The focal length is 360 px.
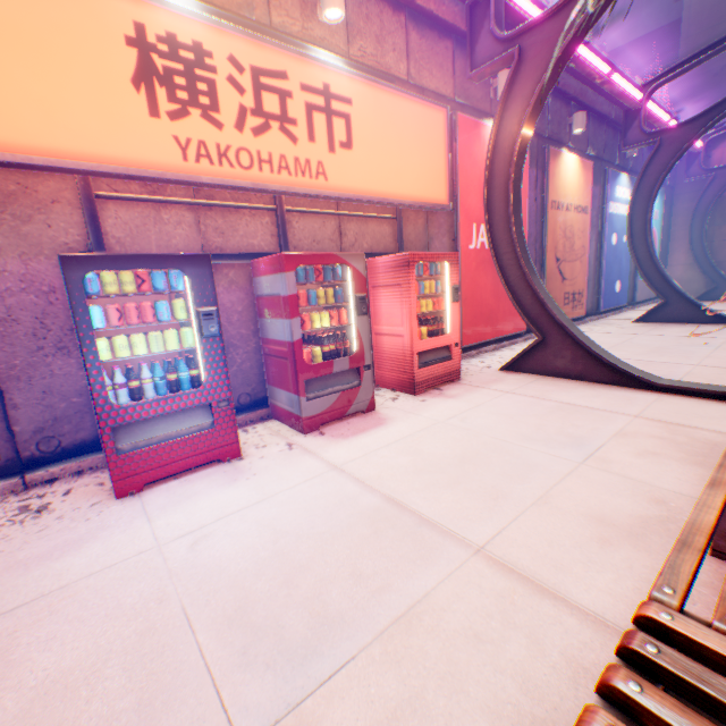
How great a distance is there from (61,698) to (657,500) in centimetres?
356

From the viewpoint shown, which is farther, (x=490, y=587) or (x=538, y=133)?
(x=538, y=133)

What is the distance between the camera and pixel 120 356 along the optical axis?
3.13m

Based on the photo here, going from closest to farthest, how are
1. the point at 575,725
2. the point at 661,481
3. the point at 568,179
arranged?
the point at 575,725 < the point at 661,481 < the point at 568,179

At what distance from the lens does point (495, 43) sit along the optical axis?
552 cm

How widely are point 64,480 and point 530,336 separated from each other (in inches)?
367

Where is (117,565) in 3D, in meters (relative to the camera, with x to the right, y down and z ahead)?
(-1.58, 1.30, 2.34)

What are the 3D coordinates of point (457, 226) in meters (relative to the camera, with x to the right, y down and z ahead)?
(1.82, -2.63, 6.99)

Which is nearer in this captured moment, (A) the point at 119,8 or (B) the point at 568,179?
(A) the point at 119,8

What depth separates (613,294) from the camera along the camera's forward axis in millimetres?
12531

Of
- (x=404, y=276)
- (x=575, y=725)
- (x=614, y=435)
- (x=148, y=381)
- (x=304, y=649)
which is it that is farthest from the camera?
(x=404, y=276)

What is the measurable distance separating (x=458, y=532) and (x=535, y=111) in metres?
5.95

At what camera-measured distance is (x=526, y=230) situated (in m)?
8.53

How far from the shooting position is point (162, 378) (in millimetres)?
3385

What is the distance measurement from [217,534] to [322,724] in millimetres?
1469

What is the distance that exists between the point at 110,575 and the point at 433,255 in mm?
4924

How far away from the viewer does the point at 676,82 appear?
1530cm

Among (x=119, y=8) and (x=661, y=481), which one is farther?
(x=119, y=8)

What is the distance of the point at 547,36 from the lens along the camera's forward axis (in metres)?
4.98

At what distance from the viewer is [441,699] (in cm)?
145

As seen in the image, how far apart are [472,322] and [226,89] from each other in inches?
223

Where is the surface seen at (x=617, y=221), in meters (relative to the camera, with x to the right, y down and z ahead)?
(8.44, -4.68, 12.03)

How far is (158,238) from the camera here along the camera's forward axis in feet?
13.1
